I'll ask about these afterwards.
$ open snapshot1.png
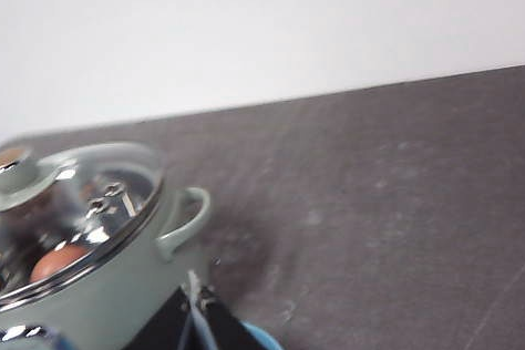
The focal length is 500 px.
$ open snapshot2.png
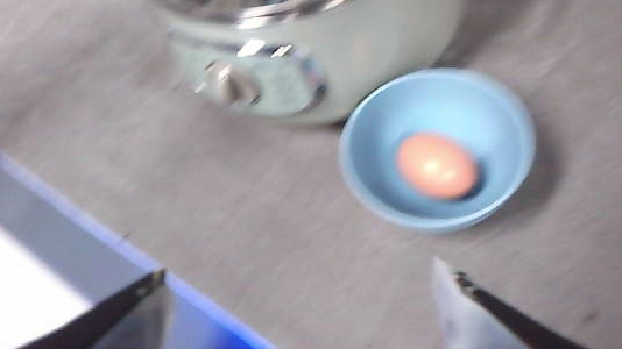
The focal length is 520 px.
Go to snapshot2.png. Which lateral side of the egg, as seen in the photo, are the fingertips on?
left
